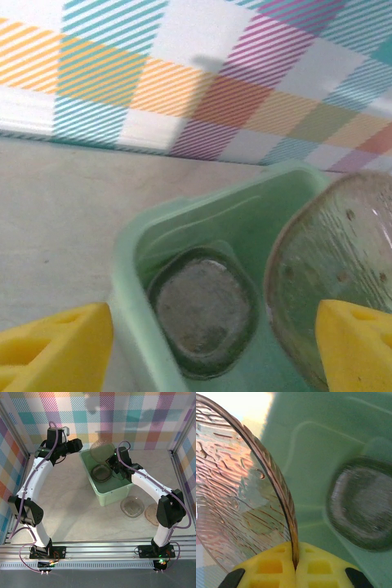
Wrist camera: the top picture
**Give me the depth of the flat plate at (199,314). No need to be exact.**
40 cm

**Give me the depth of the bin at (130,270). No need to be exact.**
22 cm

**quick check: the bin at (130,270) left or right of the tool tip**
left

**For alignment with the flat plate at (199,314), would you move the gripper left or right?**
left

